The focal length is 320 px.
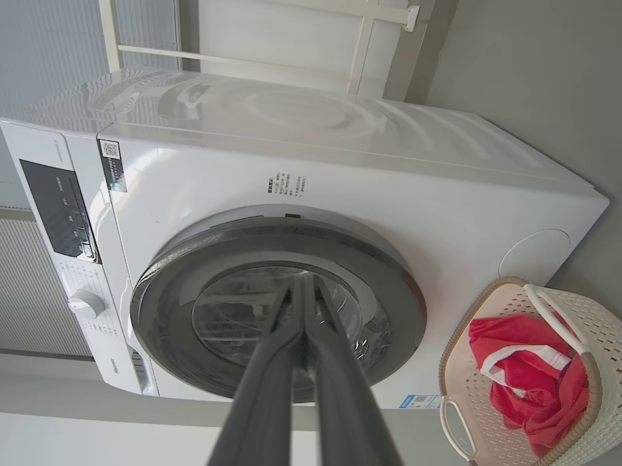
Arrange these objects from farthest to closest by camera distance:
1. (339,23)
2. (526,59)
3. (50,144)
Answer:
1. (339,23)
2. (526,59)
3. (50,144)

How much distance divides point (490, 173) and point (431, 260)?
0.142 meters

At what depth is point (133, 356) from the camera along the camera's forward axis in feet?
1.848

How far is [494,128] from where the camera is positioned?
72.1cm

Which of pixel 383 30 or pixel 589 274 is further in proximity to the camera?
pixel 383 30

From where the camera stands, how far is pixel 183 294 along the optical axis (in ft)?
1.442

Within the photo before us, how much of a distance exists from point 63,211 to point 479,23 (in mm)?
1043

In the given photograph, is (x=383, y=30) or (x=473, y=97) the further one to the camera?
(x=383, y=30)

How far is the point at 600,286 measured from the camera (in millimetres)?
476

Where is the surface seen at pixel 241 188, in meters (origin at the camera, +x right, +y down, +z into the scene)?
(-0.087, -0.055, 0.403)

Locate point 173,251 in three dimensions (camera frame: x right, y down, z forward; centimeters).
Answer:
(-17.3, 2.3, 39.2)

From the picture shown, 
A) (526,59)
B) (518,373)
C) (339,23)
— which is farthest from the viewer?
(339,23)

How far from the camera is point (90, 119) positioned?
401 mm

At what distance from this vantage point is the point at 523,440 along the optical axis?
50.2 cm

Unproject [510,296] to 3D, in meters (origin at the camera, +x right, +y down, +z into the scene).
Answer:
(0.300, 0.097, 0.483)

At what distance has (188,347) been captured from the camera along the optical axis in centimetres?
50.7

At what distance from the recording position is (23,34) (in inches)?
41.15

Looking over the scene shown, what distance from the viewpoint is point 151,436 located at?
143.4cm

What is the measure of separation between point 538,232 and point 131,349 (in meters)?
0.694

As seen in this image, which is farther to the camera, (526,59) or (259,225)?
(526,59)

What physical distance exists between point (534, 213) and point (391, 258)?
8.10 inches

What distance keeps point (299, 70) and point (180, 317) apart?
1.018 m

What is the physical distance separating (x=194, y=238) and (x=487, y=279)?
428mm
